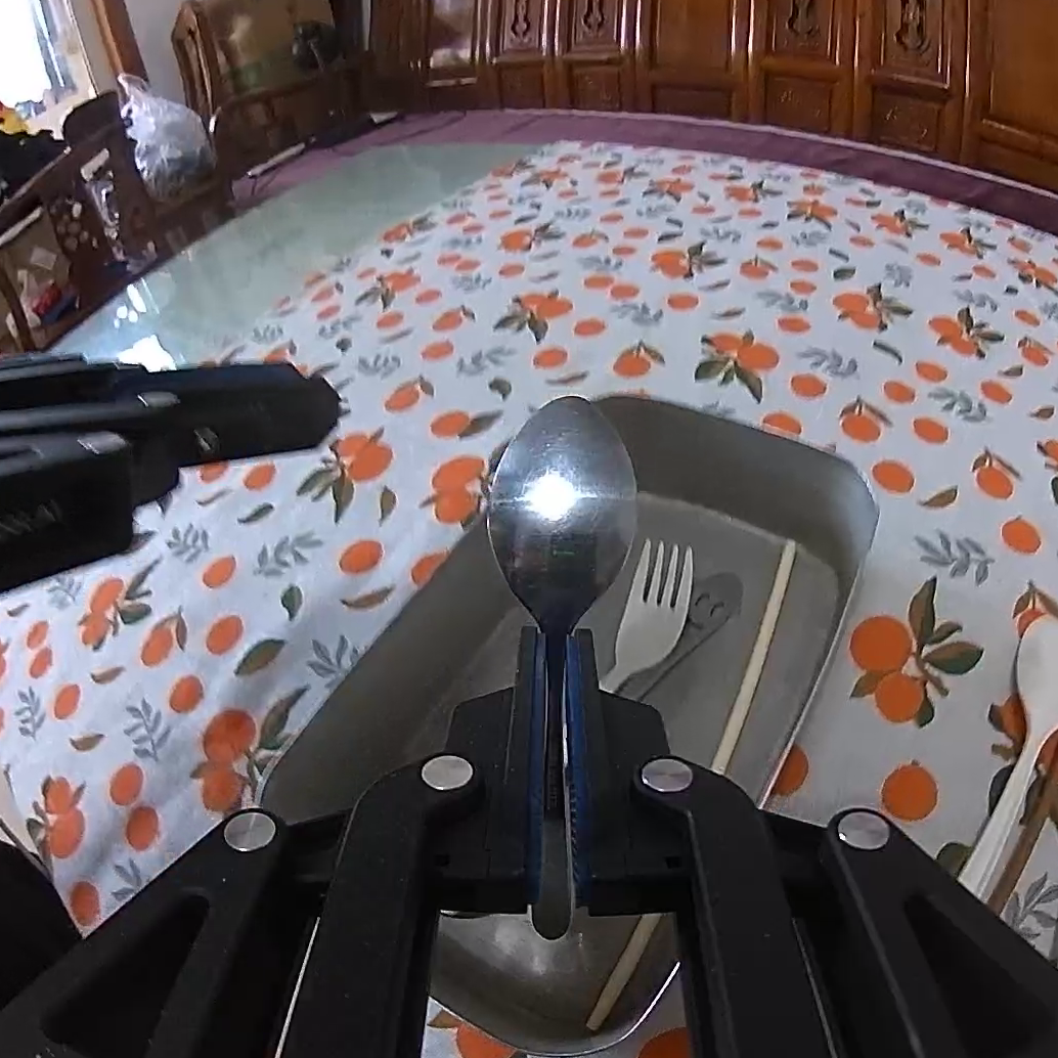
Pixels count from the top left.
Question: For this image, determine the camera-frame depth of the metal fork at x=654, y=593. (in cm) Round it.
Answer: Looks like 23 centimeters.

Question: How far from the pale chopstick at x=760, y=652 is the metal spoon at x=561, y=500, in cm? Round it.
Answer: 13 centimeters

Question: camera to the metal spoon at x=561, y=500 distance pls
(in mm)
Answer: Looks like 125 millimeters.

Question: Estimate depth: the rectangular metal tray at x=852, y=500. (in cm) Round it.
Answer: 21 centimeters from the camera.

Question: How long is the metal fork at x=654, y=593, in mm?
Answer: About 51 millimeters.

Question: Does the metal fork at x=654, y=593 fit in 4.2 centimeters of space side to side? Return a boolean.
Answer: True

